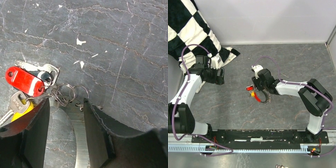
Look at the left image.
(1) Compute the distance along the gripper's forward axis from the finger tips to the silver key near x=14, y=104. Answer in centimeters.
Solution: 1.1 centimeters
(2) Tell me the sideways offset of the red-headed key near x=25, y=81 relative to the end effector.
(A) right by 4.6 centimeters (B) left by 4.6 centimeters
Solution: B
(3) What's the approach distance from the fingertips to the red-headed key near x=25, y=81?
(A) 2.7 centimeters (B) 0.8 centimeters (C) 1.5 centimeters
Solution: A
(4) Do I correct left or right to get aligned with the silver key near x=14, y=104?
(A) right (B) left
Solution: B
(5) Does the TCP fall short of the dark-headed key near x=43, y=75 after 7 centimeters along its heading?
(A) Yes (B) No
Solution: B
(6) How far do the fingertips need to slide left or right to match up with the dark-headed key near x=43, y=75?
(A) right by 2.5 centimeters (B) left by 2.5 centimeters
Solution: B
